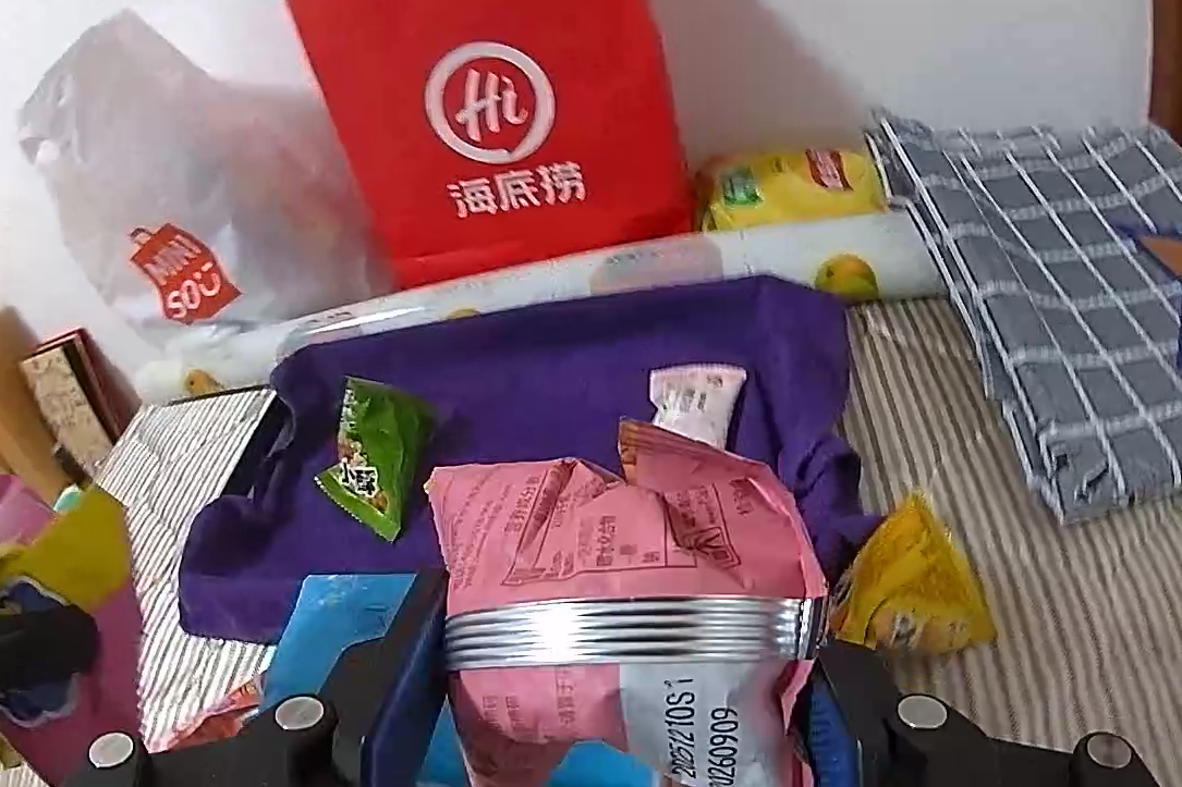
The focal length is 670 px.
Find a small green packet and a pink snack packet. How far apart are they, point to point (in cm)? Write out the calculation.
Small green packet: pixel (380, 434), depth ~ 34.5 cm
Pink snack packet: pixel (695, 518), depth ~ 10.3 cm
Offset in the image plane ~ 13.5 cm
Depth offset = 34.5 - 10.3 = 24.2 cm
Total distance = sqrt(offset in the image plane**2 + depth offset**2) = sqrt(13.5**2 + 24.2**2) = 27.7 cm
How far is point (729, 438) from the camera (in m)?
0.341
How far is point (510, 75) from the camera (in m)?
0.377
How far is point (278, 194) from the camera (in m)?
0.440
